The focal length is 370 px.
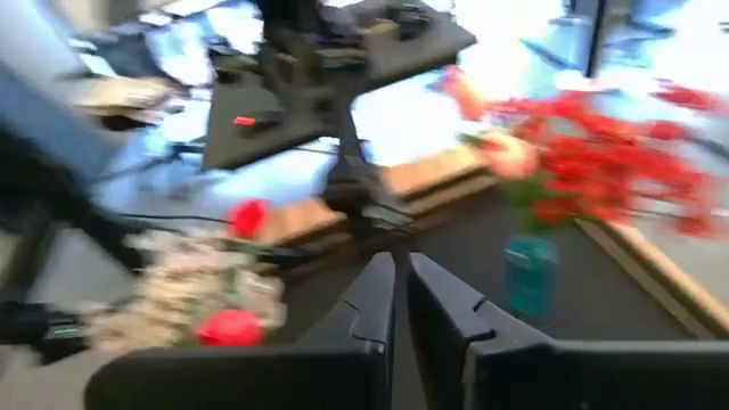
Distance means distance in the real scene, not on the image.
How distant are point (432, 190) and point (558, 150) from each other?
43.1cm

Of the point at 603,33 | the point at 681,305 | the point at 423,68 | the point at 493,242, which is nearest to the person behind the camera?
the point at 681,305

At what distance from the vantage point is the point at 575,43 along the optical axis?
2.644 m

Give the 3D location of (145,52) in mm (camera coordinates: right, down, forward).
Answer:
(-1451, -981, 2341)

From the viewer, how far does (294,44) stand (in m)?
0.403

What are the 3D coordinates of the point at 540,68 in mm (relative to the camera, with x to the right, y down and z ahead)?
(1186, -964, 2579)

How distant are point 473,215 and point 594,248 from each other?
0.202m

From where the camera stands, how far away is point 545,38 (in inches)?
111.54

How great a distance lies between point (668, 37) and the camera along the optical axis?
8.330 feet

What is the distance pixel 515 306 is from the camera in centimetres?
54.9

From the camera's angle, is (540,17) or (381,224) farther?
(540,17)

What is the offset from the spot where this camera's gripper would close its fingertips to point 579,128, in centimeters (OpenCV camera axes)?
(16.8, -8.6, 20.6)

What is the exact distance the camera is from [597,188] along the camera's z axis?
309 mm

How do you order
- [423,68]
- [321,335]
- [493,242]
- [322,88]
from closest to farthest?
[321,335], [322,88], [493,242], [423,68]

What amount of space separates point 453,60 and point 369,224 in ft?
1.627

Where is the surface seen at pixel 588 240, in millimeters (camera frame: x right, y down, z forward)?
(355, 57, 602)

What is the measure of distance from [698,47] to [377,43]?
101.95 inches

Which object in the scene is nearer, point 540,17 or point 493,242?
point 493,242

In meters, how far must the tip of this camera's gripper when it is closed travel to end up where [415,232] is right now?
0.592

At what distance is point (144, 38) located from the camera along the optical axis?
7.722ft

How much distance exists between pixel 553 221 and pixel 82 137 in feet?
11.330

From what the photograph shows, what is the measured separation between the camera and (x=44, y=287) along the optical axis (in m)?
2.082

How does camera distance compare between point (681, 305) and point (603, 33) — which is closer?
point (681, 305)

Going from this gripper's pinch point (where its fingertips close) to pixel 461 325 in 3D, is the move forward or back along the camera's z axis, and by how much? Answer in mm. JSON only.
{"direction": "back", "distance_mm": 44}

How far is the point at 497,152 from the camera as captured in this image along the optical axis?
0.316 metres

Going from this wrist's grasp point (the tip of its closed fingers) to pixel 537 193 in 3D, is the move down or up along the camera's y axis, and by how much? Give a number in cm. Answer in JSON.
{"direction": "up", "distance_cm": 3.1}

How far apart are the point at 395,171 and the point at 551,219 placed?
1.609ft
